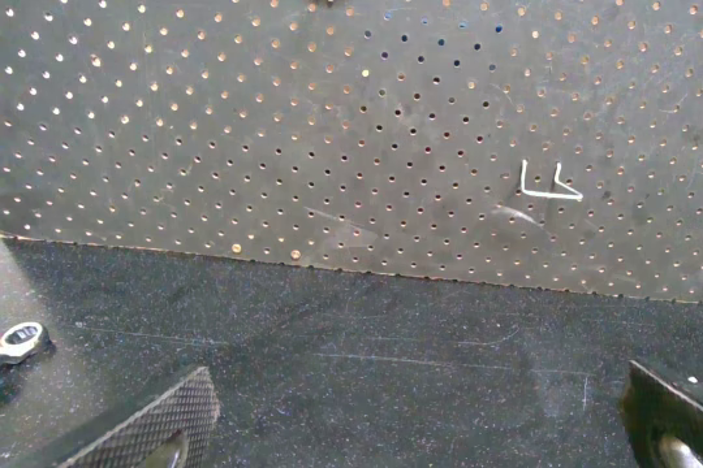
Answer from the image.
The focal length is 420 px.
Operator: Is the pegboard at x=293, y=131 still farther away than 140 mm along the line the tool tip is pointing?
Robot: yep
Operator: Would the tool's pointing direction hit within 50 mm of the pegboard?
Robot: nope
Operator: Which side of the fingers is the hook on, and how far over?
Robot: That's 111 mm right.
